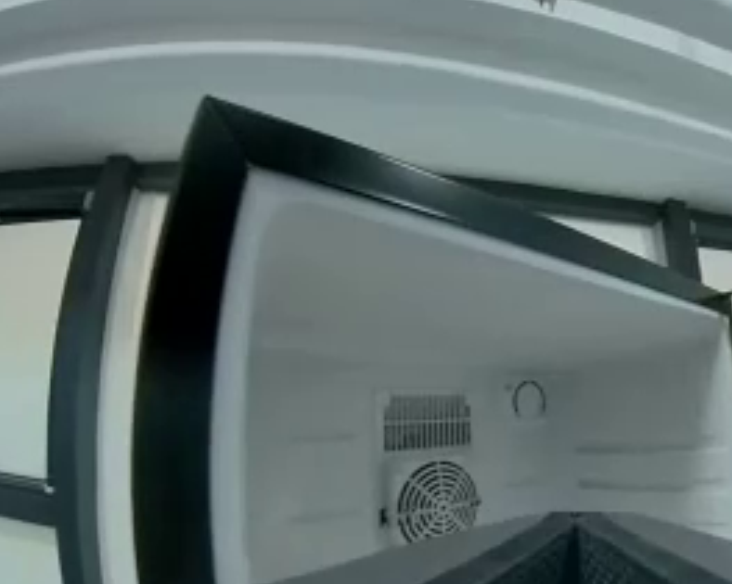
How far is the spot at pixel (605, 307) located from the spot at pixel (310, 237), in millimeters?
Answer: roughly 185 millimeters
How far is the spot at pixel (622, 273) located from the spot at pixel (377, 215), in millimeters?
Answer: roughly 154 millimeters
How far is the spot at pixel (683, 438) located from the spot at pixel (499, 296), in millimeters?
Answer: roughly 250 millimeters
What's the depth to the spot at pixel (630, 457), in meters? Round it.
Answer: 0.34 meters or so.
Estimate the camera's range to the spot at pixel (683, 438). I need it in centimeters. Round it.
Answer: I'd say 29 centimeters.
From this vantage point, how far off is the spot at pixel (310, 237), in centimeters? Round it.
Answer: 16 centimeters or so.
